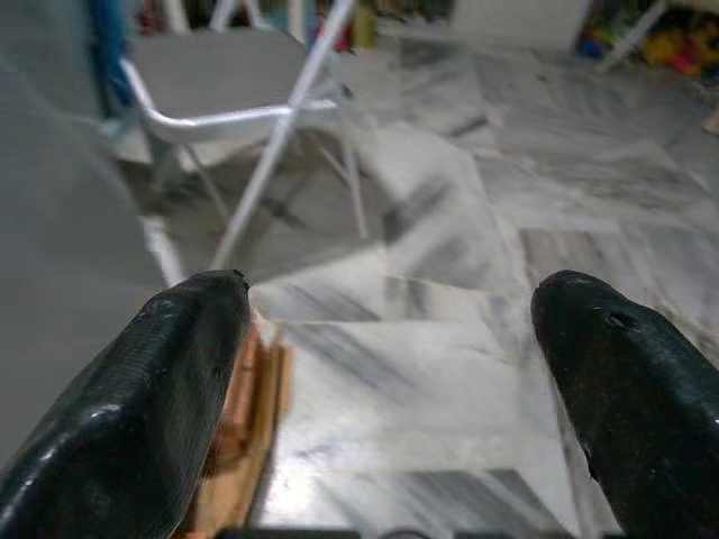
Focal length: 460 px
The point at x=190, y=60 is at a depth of 86.2 cm.
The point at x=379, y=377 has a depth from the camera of 88.8 cm.
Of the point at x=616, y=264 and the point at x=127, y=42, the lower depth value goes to the point at x=127, y=42.
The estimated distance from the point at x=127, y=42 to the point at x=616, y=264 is 119.7 cm.
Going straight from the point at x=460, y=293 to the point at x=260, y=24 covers 74.2 cm.
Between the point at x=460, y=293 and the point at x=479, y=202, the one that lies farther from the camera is the point at x=479, y=202.
